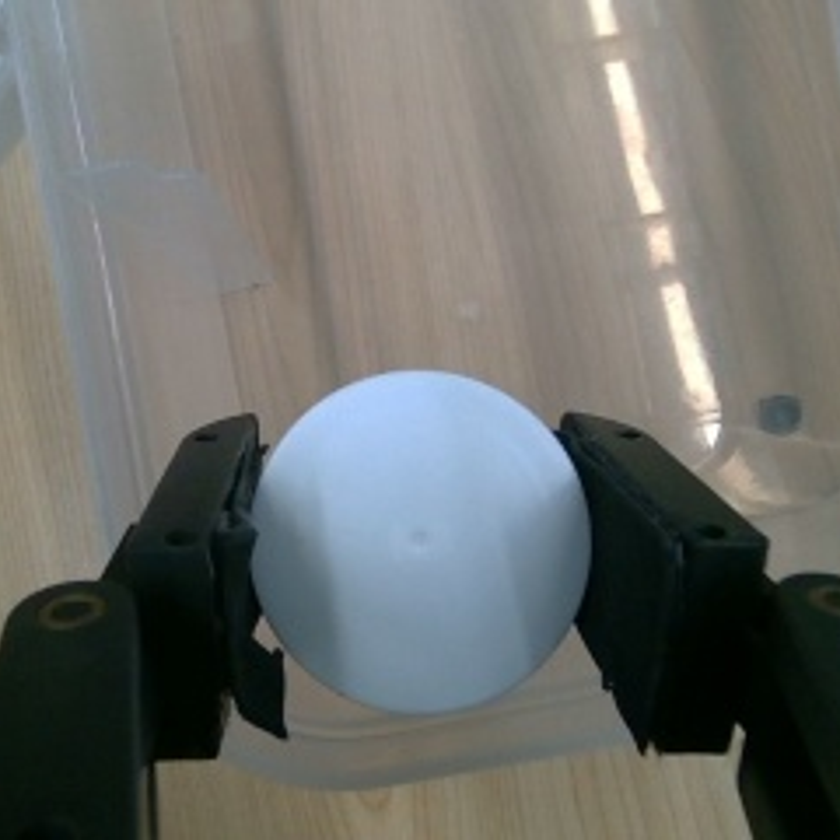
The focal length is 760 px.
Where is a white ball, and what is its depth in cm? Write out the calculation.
Position in the image: (421, 516)
Opposite edges: (421, 372), (421, 712)
Size in the image = 712 - 372 = 340 px
Actual size ≈ 3.9 cm
Distance from the camera = focal length × actual size / size in the image = 760 × 3.9 / 340 = 8.7 cm
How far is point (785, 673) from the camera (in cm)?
6.2
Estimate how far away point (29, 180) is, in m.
0.219
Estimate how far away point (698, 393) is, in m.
0.212
